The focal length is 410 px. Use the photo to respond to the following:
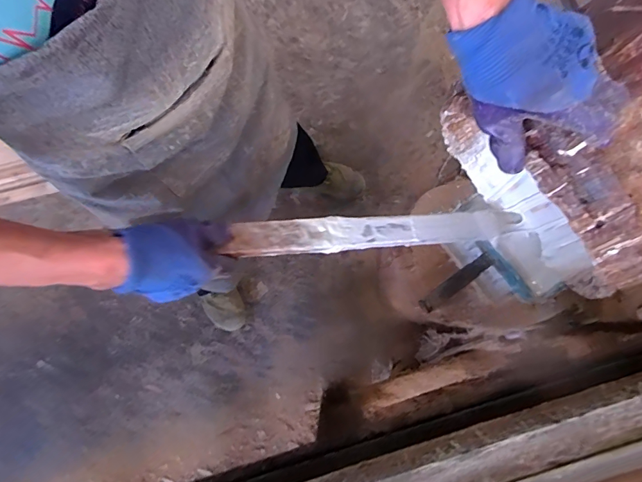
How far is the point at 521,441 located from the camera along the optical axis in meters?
0.329

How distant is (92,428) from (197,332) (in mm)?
402

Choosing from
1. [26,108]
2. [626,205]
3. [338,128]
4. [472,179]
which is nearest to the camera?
[26,108]

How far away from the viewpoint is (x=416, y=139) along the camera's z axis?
52.23 inches

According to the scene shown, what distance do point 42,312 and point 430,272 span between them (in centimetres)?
119.7

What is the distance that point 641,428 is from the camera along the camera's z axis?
0.333m

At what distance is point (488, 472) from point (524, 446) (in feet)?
0.117

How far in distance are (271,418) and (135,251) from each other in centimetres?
93.9

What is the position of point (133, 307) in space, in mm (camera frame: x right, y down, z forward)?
(-574, 204, 1252)

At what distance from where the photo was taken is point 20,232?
0.358m

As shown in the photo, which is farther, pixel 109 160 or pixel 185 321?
pixel 185 321

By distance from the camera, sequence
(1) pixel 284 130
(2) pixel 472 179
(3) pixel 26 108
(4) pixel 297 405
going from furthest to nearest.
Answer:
(4) pixel 297 405, (1) pixel 284 130, (2) pixel 472 179, (3) pixel 26 108

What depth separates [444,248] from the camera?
79.5cm

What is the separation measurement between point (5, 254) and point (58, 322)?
112.3cm

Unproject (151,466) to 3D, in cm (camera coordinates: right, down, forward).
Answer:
(-48.8, 64.9, 117.8)

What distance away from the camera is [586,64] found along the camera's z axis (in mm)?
304

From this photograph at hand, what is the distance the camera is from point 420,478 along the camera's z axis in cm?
32.3

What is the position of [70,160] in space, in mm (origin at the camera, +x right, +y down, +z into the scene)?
(-277, -89, 452)

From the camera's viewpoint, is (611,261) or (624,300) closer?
(611,261)

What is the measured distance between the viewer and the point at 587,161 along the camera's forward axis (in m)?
0.350

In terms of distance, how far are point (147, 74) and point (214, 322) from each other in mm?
968

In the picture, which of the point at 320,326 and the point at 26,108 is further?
the point at 320,326

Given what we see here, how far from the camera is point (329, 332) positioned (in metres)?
1.218
